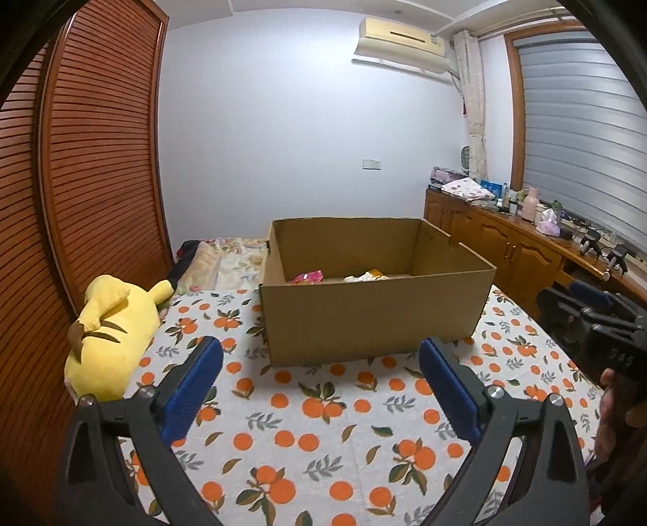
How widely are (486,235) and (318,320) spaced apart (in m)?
1.696

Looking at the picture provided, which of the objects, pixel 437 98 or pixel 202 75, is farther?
pixel 437 98

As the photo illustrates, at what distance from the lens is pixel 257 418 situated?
0.224 m

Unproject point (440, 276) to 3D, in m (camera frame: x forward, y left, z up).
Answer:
(0.260, -0.136, -0.010)

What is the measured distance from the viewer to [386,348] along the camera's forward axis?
304mm

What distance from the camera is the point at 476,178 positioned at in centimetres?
174.5

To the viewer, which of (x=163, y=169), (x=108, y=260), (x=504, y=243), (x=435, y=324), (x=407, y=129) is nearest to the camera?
(x=435, y=324)

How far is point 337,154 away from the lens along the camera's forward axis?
1.973m

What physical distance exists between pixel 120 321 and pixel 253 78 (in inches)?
79.73

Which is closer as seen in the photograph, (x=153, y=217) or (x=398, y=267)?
(x=398, y=267)

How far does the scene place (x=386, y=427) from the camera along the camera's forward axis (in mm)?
215

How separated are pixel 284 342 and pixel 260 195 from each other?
1957 millimetres

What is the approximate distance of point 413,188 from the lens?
2198 mm

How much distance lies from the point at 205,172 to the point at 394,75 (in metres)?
1.907

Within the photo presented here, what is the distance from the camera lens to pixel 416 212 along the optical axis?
2318 millimetres

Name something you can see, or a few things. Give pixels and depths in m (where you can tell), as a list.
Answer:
- cloth [323,436]: 0.208 m
- box [373,319]: 0.274 m
- slatted wardrobe [93,170]

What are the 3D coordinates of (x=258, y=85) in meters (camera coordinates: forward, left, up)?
(1.586, 0.514, 1.504)

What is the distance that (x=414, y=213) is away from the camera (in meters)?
2.314
